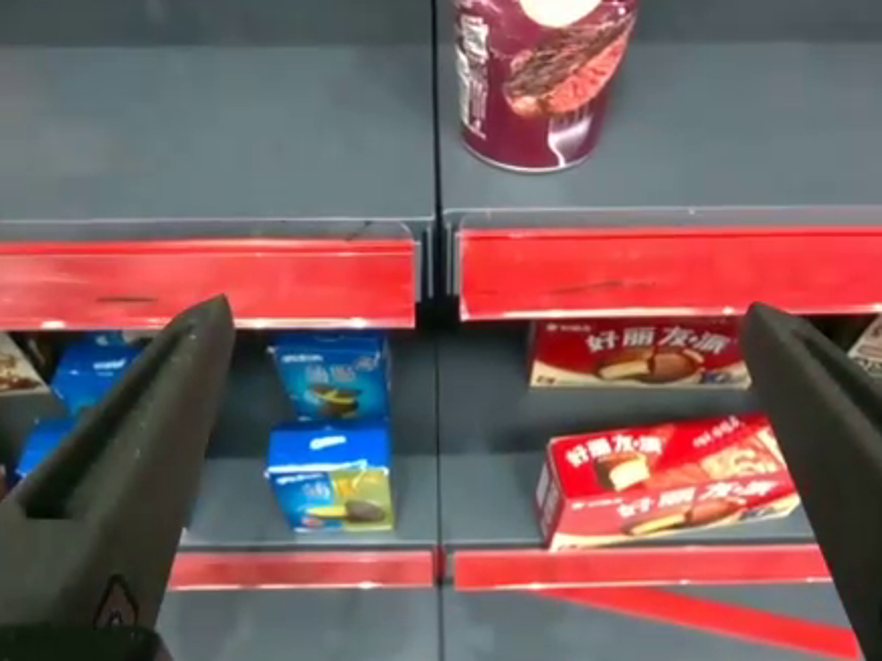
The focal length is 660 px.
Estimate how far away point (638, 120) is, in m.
0.374
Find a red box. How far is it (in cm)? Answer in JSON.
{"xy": [638, 484], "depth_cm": 55.2}
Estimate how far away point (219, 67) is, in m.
0.381
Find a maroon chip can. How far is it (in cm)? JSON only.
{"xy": [543, 27], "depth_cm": 29.0}
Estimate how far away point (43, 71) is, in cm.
37.1
